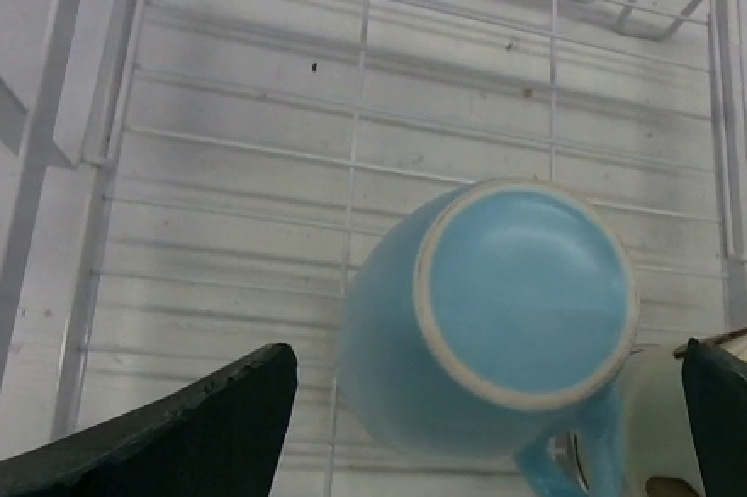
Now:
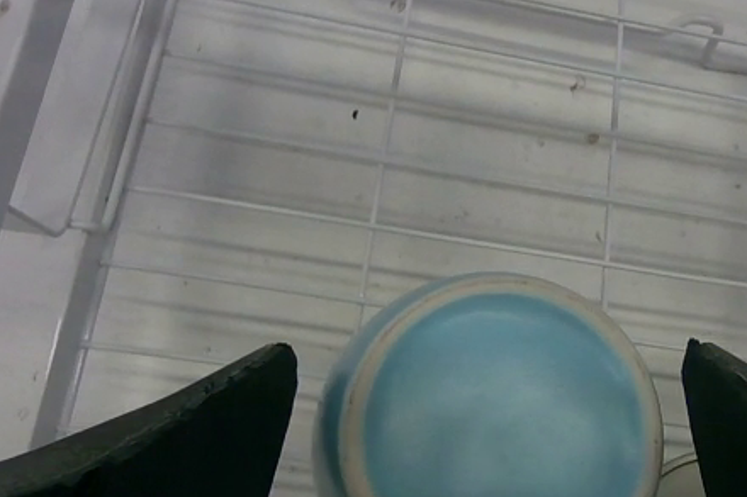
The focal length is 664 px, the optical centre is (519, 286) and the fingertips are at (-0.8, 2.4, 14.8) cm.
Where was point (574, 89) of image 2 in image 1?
[509, 48]
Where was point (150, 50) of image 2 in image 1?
out of view
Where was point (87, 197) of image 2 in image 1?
[94, 134]
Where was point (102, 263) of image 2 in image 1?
[106, 197]
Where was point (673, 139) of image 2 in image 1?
[595, 94]
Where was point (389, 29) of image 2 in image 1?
out of view
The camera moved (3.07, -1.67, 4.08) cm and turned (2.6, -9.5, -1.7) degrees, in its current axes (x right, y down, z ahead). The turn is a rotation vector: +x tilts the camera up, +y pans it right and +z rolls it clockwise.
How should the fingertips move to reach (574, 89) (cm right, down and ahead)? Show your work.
Same point in image 1: (509, 48)
Lens distortion: small
With the camera's turn undone = (509, 48) rotated by (-2.6, 9.5, 1.7) degrees = (626, 80)
Disparity in x = 626 - 574 = 52 px
Pixels from centre = 626 - 519 = 107 px
Depth = (focal length * move right - pixels from centre * move ahead) / disparity = (664 * 3.07 - 107 * 4.08) / 52 = (2038.48 - 436.56) / 52 = 1601.92 / 52 = 30.8 cm
Right of the camera = (x - centre x) * depth / focal length = (574 - 519) * 30.8 / 664 = 2.6 cm
Down from the camera = (y - centre y) * depth / focal length = (89 - 286) * 30.8 / 664 = -9.1 cm
From the fingertips = (right, down, depth) - fingertips = (2.6, -9.1, 30.8) - (-0.8, 2.4, 14.8) = (3.4, -11.5, 16.0) cm
Between the fingers? no
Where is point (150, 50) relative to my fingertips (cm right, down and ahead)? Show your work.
Same point in image 1: out of view, so can't triangulate
Depth by eye ~ 22.6 cm
Right of the camera ~ -12.8 cm
Down from the camera ~ -8.2 cm
From the fingertips = (right, down, depth) - fingertips = (-12.8, -8.2, 22.6) - (-0.8, 2.4, 14.8) = (-12.0, -10.6, 7.8) cm
Between the fingers? no
